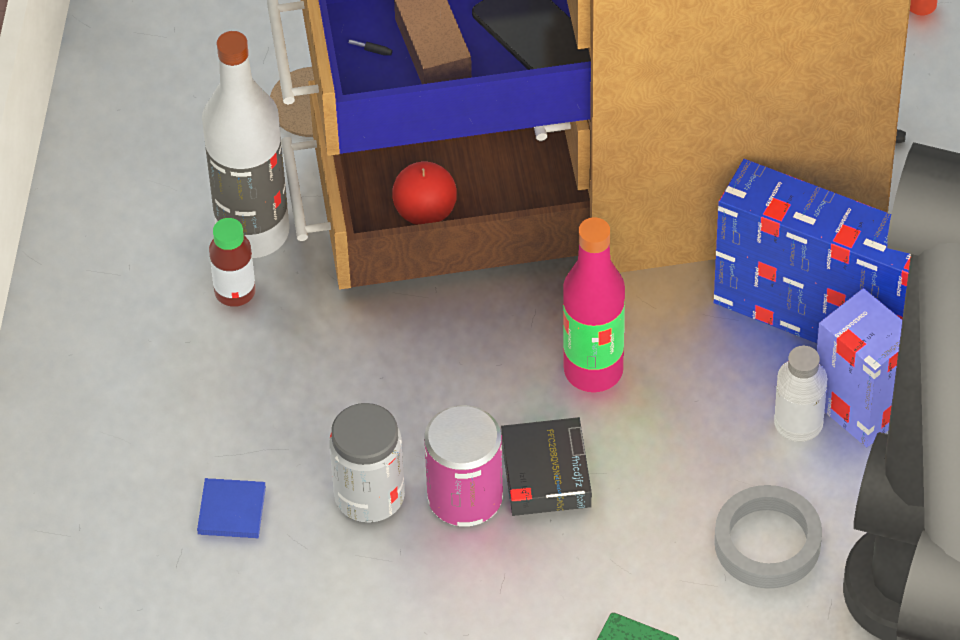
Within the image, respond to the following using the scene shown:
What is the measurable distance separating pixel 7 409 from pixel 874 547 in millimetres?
879

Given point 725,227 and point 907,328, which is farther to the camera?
point 725,227

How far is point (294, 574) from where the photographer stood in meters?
3.84

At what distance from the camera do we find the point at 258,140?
154.06 inches

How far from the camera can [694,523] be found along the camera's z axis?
386.6cm

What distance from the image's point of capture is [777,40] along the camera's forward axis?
12.391 feet

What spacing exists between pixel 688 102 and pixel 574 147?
14.6 centimetres

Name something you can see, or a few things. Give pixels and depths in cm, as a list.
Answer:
- box (546, 466): 387.4 cm
- plug (373, 47): 390.5 cm

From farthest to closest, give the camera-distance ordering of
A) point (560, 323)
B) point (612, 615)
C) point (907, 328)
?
point (560, 323) → point (612, 615) → point (907, 328)

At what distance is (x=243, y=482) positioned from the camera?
3.89m

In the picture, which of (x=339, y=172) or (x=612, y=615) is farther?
(x=339, y=172)

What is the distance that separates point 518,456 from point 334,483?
183 millimetres

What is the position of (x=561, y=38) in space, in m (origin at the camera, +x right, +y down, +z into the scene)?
(0.080, -0.277, 3.907)

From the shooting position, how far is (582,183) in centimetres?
394.1

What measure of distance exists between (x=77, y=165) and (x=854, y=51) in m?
0.85

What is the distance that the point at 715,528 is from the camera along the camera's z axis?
12.579 ft

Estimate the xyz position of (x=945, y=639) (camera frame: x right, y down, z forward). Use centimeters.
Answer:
(38.9, 26.7, 331.4)

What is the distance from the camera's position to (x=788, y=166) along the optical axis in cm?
394.2
